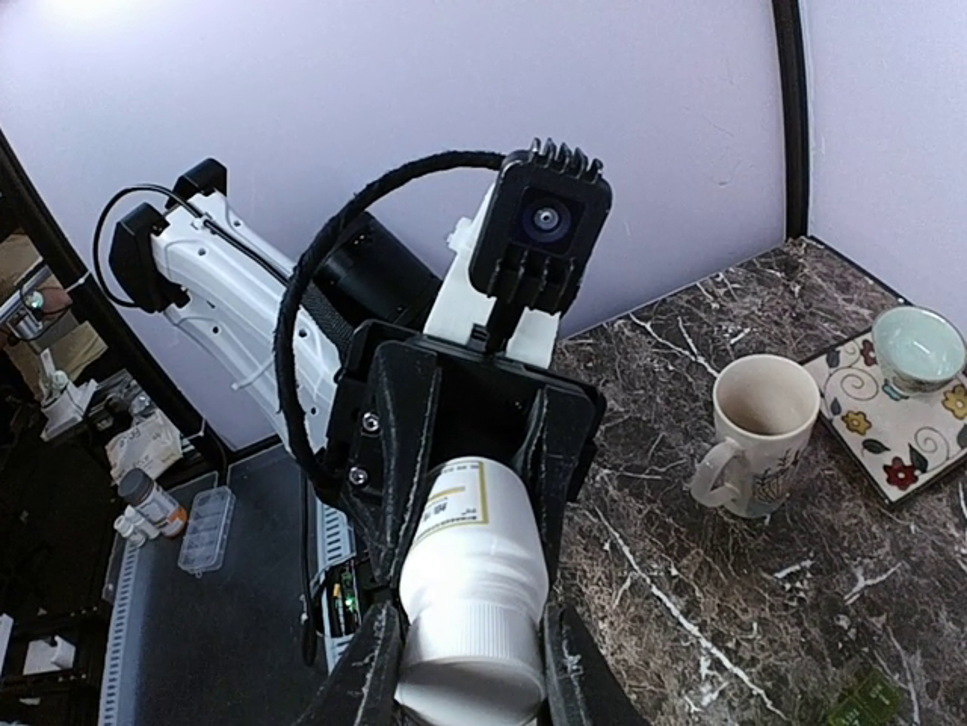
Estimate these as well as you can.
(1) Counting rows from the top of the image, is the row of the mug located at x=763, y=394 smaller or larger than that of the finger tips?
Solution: smaller
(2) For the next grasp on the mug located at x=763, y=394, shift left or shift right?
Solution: right
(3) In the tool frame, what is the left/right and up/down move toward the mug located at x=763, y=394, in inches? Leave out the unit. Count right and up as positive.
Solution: [10.2, -4.4]
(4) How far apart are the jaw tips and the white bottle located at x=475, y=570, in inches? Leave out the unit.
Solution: 0.5
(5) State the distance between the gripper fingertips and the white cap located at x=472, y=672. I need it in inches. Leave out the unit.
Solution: 0.7
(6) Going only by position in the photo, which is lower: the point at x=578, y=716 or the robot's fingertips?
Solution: the point at x=578, y=716
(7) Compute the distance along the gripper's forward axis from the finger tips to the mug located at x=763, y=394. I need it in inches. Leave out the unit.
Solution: 11.7
